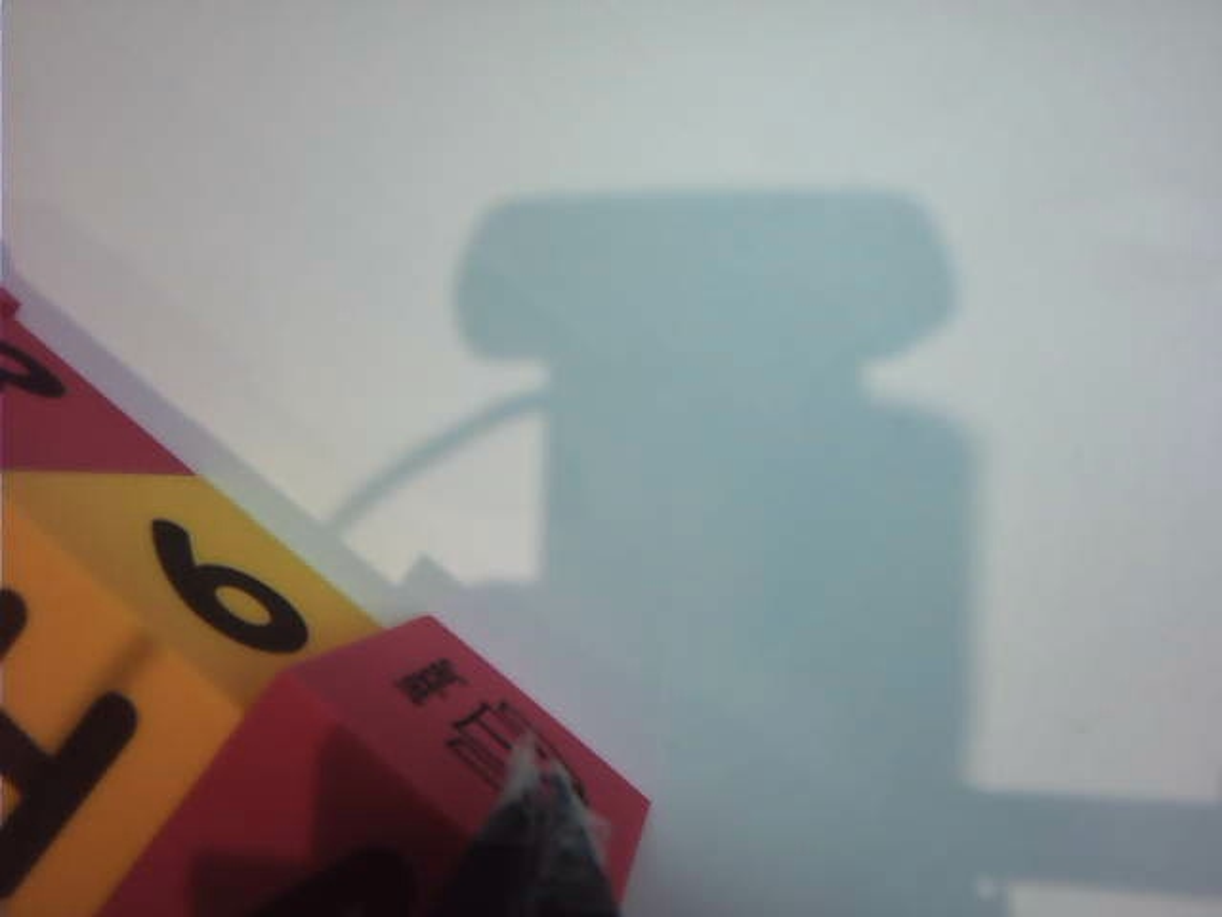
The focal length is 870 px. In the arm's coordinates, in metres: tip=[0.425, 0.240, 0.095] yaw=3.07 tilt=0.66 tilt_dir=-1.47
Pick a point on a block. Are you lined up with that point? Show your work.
Block: pixel (363, 768)
Going straight down, the gripper lands at: (613, 703)
Offset right in the picture ≈ -0.023 m
Offset up in the picture ≈ 0.000 m
Picture right, in the arm's axes = (cos(yaw), sin(yaw)) = (cos(3.07), sin(3.07)) = (-0.997, 0.072)
Picture up, in the arm's axes = (-sin(yaw), cos(yaw)) = (-0.072, -0.997)
Move = offset right × picture right + offset up × picture up = -0.023 × (-0.997, 0.072) + 0.000 × (-0.072, -0.997) = (0.023, -0.002) m
New position = tip + move = (0.425, 0.240) + (0.023, -0.002) = (0.448, 0.238) m
Distance to move = √(0.023² + (-0.002)²) = 0.023 m
Lined up (within 0.02 m)? 0.023 ≥ 0.02, so no
